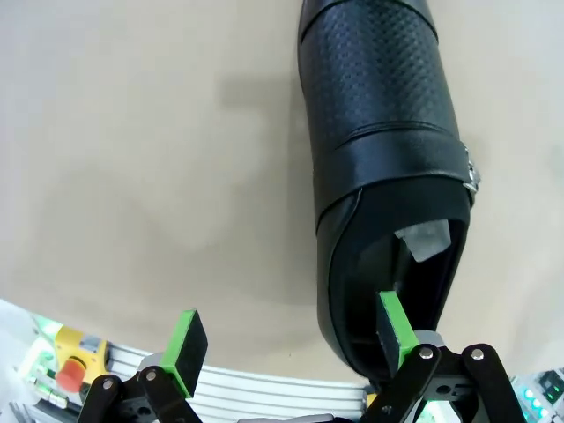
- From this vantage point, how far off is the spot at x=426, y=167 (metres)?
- 0.118 meters
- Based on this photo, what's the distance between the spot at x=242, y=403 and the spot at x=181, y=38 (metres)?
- 0.504 meters
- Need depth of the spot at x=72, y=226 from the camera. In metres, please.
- 0.201 meters
